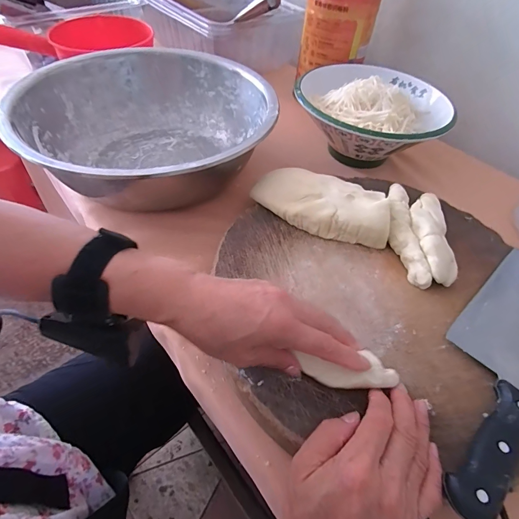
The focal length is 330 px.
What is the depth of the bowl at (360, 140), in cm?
53.3
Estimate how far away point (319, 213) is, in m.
0.37
